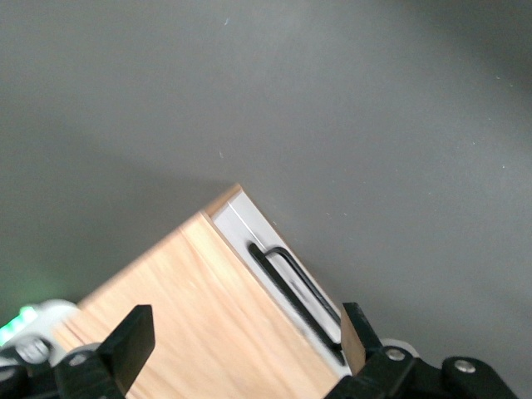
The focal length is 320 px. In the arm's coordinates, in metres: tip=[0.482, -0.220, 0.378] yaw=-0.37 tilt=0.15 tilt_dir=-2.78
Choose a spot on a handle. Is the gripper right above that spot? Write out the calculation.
Handle: at (293, 294)
Where the gripper would land: (287, 197)
Offset right in the picture: about 0.014 m
Offset up in the picture: about -0.094 m
Picture right, in the arm's axes = (cos(yaw), sin(yaw)) = (cos(-0.37), sin(-0.37)) = (0.932, -0.362)
Picture up, in the arm's axes = (-sin(yaw), cos(yaw)) = (0.362, 0.932)
Move = offset right * picture right + offset up * picture up = 0.014 * (0.932, -0.362) + (-0.094) * (0.362, 0.932) = (-0.021, -0.093) m
Target = tip + move = (0.482, -0.220) + (-0.021, -0.093) = (0.461, -0.313) m
Distance to move = sqrt((-0.021)^2 + (-0.093)^2) = 0.095 m
Lined up (within 0.02 m)? 0.095 >= 0.02, so no
